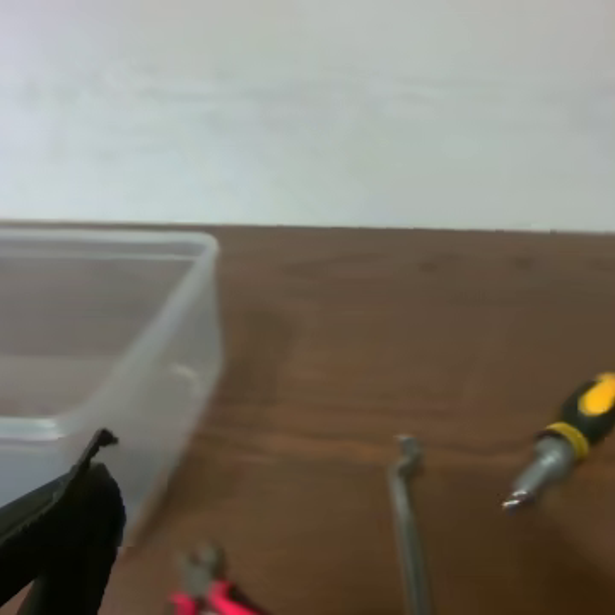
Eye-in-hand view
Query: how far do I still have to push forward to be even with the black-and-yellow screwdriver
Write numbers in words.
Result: twenty centimetres
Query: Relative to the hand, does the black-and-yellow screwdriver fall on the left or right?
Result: right
